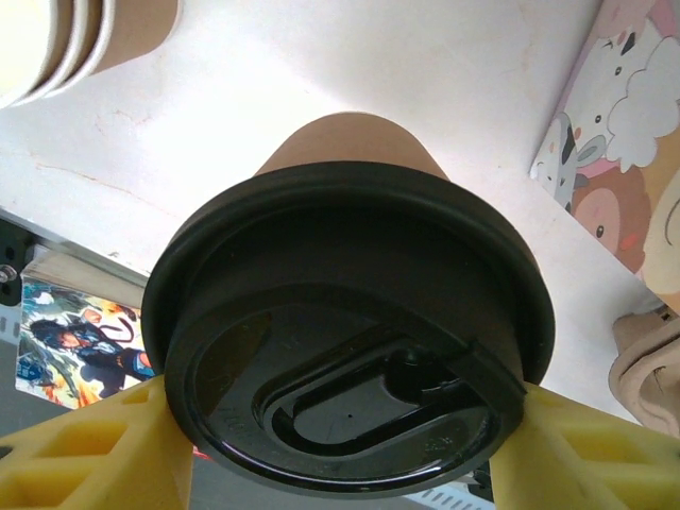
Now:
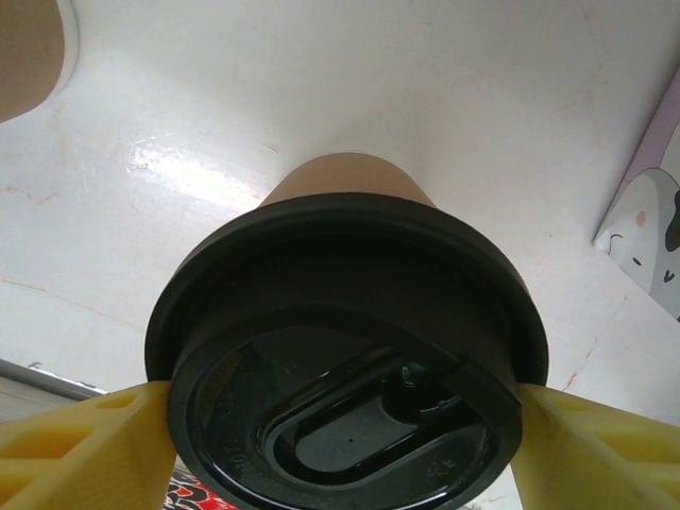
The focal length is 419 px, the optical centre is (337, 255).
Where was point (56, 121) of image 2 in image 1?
[158, 64]
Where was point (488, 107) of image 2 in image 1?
[455, 69]
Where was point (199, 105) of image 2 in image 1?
[258, 58]
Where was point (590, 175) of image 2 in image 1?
[526, 122]
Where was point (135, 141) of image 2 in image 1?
[211, 81]
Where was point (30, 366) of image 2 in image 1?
[110, 255]
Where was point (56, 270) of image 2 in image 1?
[141, 177]
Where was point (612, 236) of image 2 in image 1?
[538, 164]
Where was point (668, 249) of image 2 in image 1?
[562, 162]
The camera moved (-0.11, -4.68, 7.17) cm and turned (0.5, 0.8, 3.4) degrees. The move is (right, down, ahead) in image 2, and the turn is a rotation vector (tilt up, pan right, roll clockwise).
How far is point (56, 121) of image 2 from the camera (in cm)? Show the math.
In image 1: (158, 64)
Lens distortion: small
Without the rotation = (158, 64) rotated by (-0.5, -0.8, -3.4) degrees = (141, 78)
Shift in x = 141 - 56 = 85 px
Pixels from centre = 141 - 337 = -196 px
Depth = (focal length * move right - pixels from centre * move ahead) / shift = (419 * (-0.11) - (-196) * 7.17) / 85 = (-46.09 - (-1405.32)) / 85 = 1359.23 / 85 = 16.0 cm
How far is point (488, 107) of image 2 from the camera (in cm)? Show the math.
In image 1: (455, 69)
Lens distortion: small
Without the rotation = (455, 69) rotated by (-0.5, -0.8, -3.4) degrees = (437, 68)
Shift in x = 437 - 488 = -51 px
Pixels from centre = 437 - 337 = 100 px
Depth = (focal length * move right - pixels from centre * move ahead) / shift = (419 * (-0.11) - 100 * 7.17) / (-51) = (-46.09 - 717) / (-51) = -763.09 / (-51) = 15.0 cm
